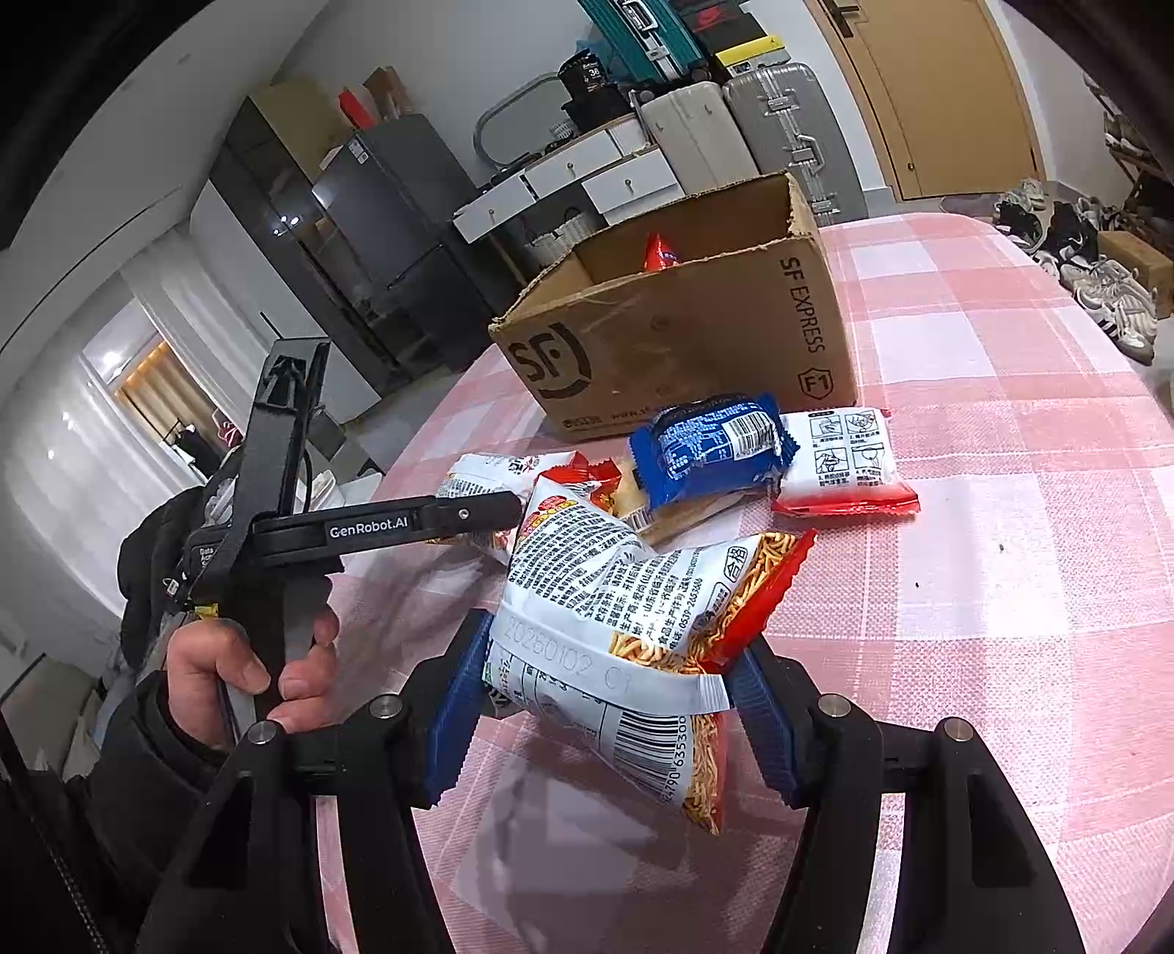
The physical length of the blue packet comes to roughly 6.5 cm.
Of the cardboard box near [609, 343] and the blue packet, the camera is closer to the blue packet.
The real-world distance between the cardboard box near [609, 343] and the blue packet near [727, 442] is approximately 10.0 cm.
